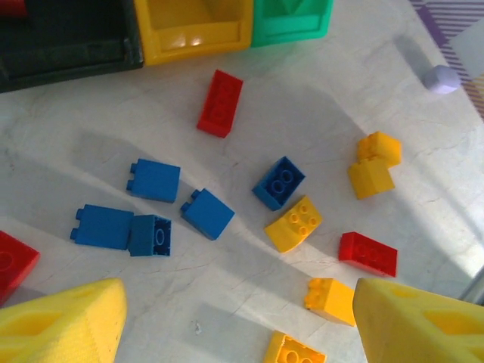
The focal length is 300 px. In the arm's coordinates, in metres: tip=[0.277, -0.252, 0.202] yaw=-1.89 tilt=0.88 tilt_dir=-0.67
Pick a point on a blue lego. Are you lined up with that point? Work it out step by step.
Blue lego: at (283, 178)
Spot straight below the gripper: (156, 293)
Offset right in the image ~ 0.119 m
Offset up in the image ~ 0.115 m
Image right, in the arm's axes = (cos(yaw), sin(yaw)) = (cos(-1.89), sin(-1.89)) = (-0.314, -0.949)
Image up, in the arm's axes = (-sin(yaw), cos(yaw)) = (0.949, -0.314)
Move = offset right * image right + offset up * image up = 0.119 * (-0.314, -0.949) + 0.115 * (0.949, -0.314) = (0.072, -0.149) m
Goal = tip + move = (0.277, -0.252) + (0.072, -0.149) = (0.349, -0.401) m
Distance to move = sqrt(0.072**2 + (-0.149)**2) = 0.165 m
Lined up (within 0.02 m)? 0.165 >= 0.02, so no
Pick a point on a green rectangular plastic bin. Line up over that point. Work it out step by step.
Green rectangular plastic bin: at (281, 20)
Spot straight below the gripper: (156, 293)
Offset right in the image ~ 0.103 m
Offset up in the image ~ 0.287 m
Image right, in the arm's axes = (cos(yaw), sin(yaw)) = (cos(-1.89), sin(-1.89)) = (-0.314, -0.949)
Image up, in the arm's axes = (-sin(yaw), cos(yaw)) = (0.949, -0.314)
Move = offset right * image right + offset up * image up = 0.103 * (-0.314, -0.949) + 0.287 * (0.949, -0.314) = (0.240, -0.188) m
Goal = tip + move = (0.277, -0.252) + (0.240, -0.188) = (0.517, -0.440) m
Distance to move = sqrt(0.240**2 + (-0.188)**2) = 0.305 m
Lined up to begin with (within 0.02 m)? 0.305 >= 0.02, so no
